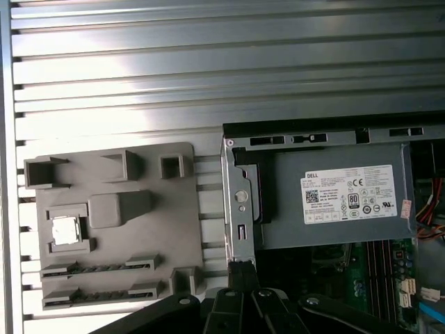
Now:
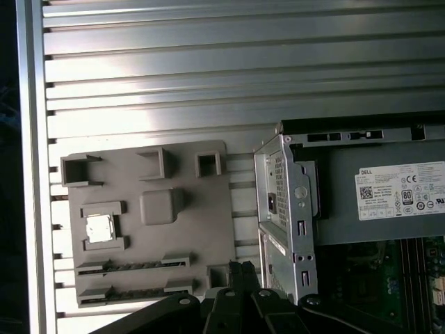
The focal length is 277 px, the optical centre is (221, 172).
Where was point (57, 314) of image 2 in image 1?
[24, 316]
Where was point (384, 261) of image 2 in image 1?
[351, 263]
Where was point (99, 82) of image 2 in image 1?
[67, 84]
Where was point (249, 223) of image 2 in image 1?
[217, 225]
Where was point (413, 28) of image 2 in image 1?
[382, 30]
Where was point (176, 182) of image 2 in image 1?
[143, 184]
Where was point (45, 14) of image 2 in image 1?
[14, 16]
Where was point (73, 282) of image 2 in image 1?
[40, 284]
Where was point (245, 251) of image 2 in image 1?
[212, 253]
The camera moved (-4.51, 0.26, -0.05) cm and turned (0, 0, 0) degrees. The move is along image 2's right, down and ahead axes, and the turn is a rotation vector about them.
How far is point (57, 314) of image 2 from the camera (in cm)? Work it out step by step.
In image 1: (24, 316)
Lens distortion: small
With the camera's turn undone = (24, 316) rotated by (0, 0, 0) degrees = (24, 316)
Shift in x = 24 - 57 = -33 px
Pixels from centre = 24 - 221 = -197 px
Depth = (focal length * move right - pixels from centre * move ahead) / shift = (277 * (-4.51) - (-197) * (-0.05)) / (-33) = (-1249.27 - 9.85) / (-33) = -1259.12 / (-33) = 38.2 cm
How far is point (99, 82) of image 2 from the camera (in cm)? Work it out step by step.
In image 1: (67, 84)
Lens distortion: small
With the camera's turn undone = (67, 84) rotated by (0, 0, 0) degrees = (67, 84)
Shift in x = 67 - 99 = -32 px
Pixels from centre = 67 - 221 = -154 px
Depth = (focal length * move right - pixels from centre * move ahead) / shift = (277 * (-4.51) - (-154) * (-0.05)) / (-32) = (-1249.27 - 7.7) / (-32) = -1256.97 / (-32) = 39.3 cm
